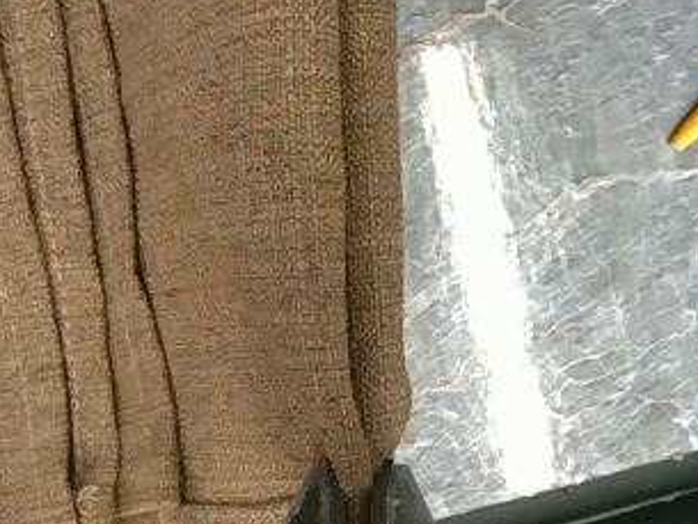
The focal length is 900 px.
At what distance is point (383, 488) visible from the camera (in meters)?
0.13

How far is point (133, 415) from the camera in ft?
0.62

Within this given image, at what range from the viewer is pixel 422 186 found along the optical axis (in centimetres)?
20.5

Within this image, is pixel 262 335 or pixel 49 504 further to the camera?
pixel 49 504

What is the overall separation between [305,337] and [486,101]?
7.6 centimetres

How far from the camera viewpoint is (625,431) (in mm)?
221

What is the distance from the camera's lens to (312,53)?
0.496 ft

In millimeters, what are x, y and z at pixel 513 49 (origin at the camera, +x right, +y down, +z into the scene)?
(36, -45, 201)

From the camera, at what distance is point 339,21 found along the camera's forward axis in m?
0.16

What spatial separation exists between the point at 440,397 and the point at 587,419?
0.04 m

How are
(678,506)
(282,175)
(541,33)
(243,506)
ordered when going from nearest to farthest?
(282,175) → (243,506) → (541,33) → (678,506)

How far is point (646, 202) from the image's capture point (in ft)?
0.69

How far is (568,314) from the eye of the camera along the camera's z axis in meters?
0.21

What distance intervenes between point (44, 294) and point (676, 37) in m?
0.15

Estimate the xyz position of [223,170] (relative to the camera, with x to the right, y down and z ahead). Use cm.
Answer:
(-2.2, -1.6, 16.2)

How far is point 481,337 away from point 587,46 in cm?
6.9

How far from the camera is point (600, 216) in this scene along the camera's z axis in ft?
0.69

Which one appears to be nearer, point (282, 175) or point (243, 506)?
point (282, 175)

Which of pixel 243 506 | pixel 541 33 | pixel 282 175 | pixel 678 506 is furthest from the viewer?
pixel 678 506

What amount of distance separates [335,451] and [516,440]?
7.7cm

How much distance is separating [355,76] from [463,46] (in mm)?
49

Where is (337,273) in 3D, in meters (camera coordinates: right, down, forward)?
(-0.002, 0.002, 0.156)
